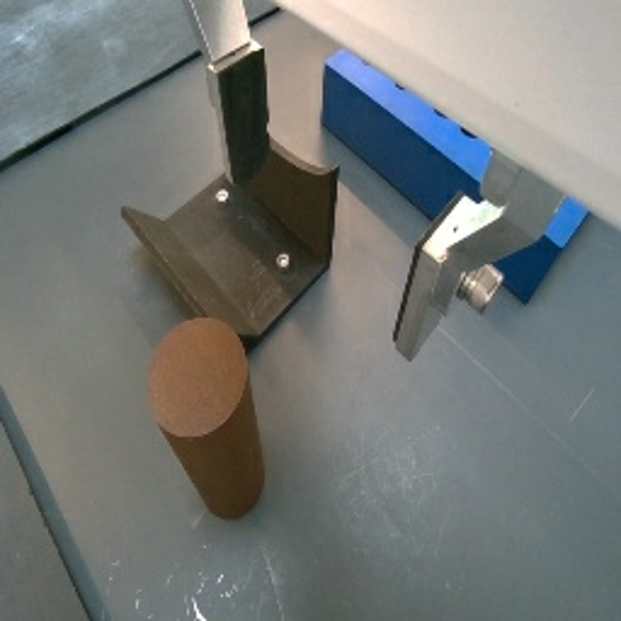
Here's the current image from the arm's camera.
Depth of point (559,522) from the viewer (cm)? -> 22.2
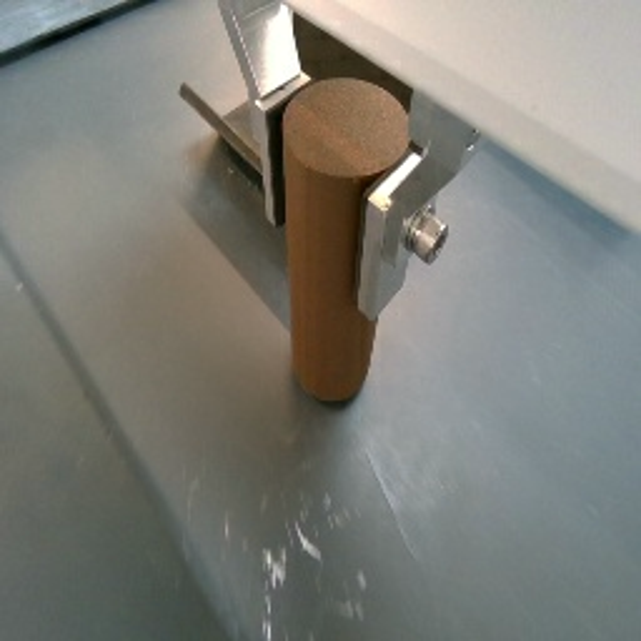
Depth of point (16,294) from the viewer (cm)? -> 19.2
